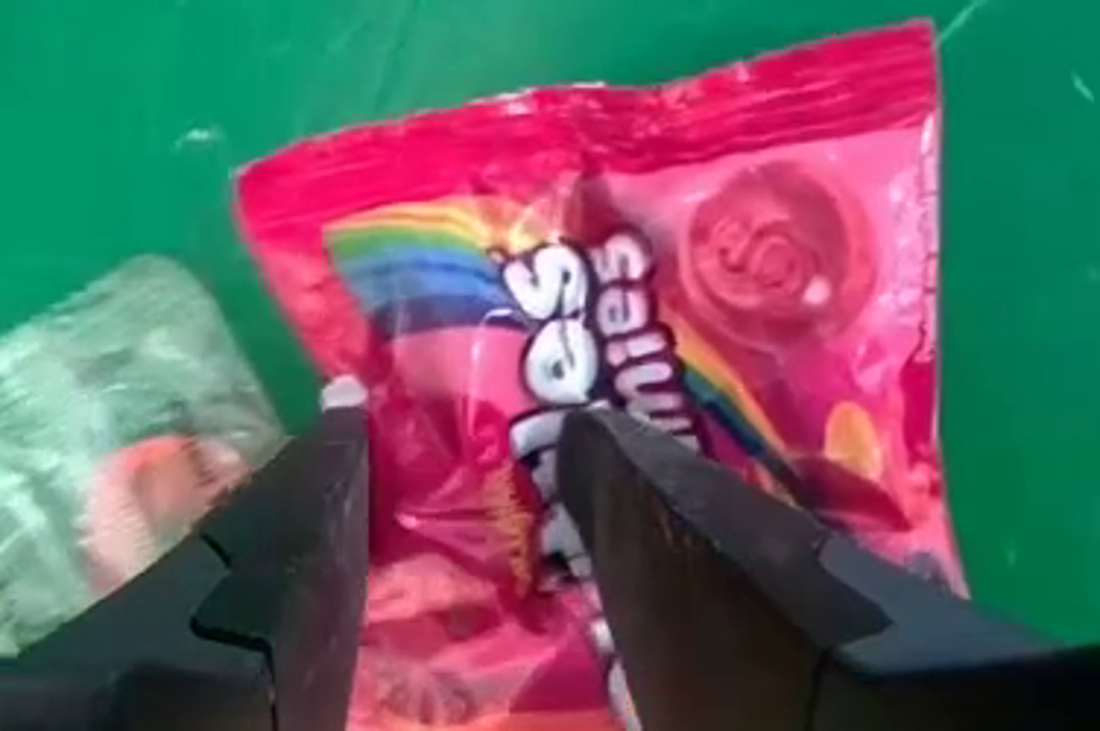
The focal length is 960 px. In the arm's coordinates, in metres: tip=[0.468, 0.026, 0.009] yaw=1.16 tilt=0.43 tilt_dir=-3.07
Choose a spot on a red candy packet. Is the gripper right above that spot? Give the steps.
Red candy packet: at (668, 413)
Spot straight below the gripper: (503, 462)
Gap right in the picture ≈ 0.019 m
Gap up in the picture ≈ 0.007 m
Picture right, in the arm's axes = (cos(yaw), sin(yaw)) = (cos(1.16), sin(1.16)) = (0.399, 0.917)
Picture up, in the arm's axes = (-sin(yaw), cos(yaw)) = (-0.917, 0.399)
Move = gap right * picture right + gap up * picture up = 0.019 * (0.399, 0.917) + 0.007 * (-0.917, 0.399) = (0.001, 0.020) m
New position = tip + move = (0.468, 0.026) + (0.001, 0.020) = (0.469, 0.046) m
Length of the move = sqrt(0.001^2 + 0.020^2) = 0.02002 m
Lined up (within 0.02 m)? 0.02002 >= 0.02, so no
